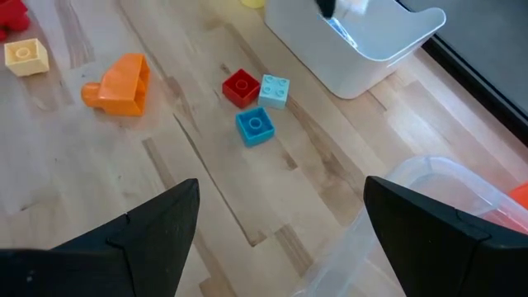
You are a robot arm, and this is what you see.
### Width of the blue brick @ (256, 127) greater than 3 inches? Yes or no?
no

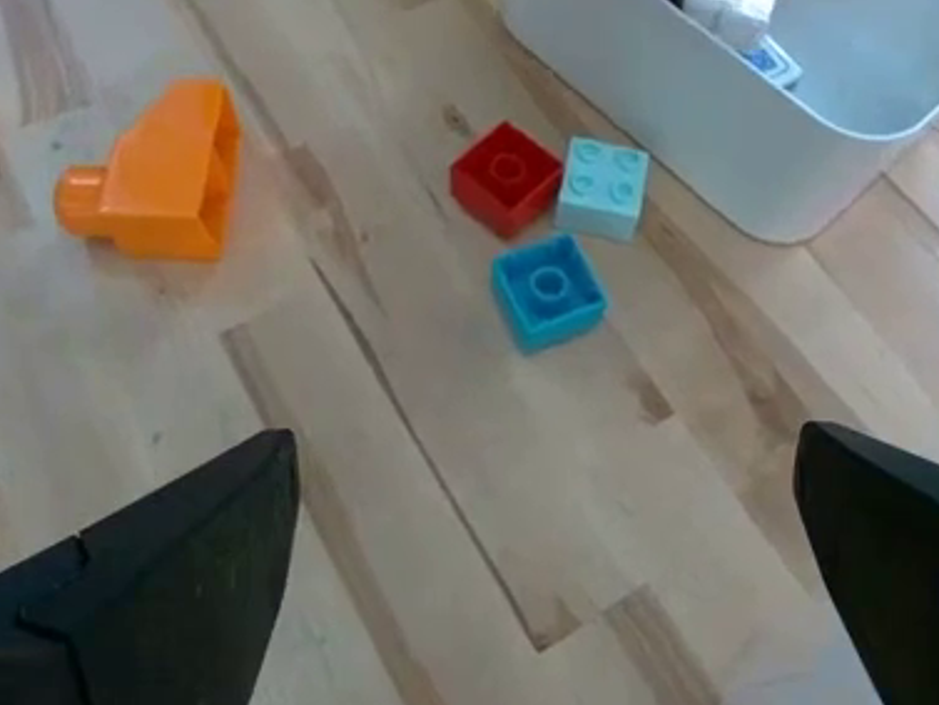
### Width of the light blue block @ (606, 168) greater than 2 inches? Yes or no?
no

